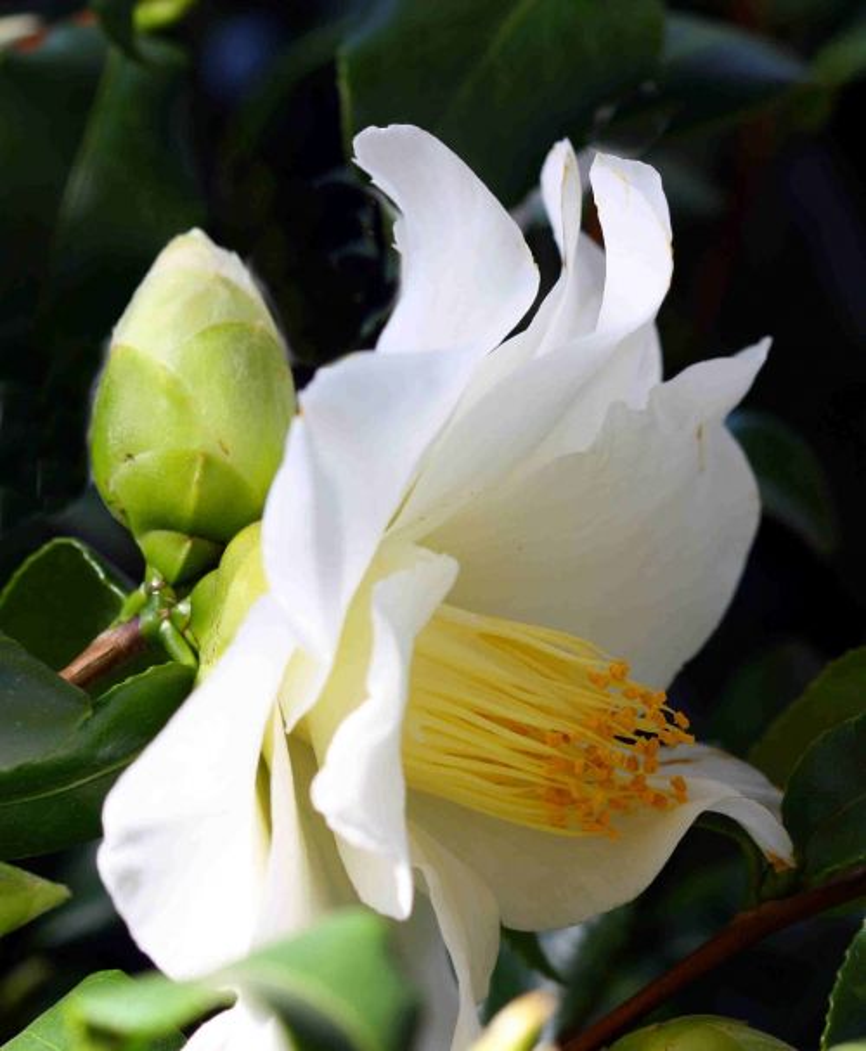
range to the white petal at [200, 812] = 21.9 centimetres
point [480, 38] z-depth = 31.0 centimetres
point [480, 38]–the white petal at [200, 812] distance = 12.5 centimetres
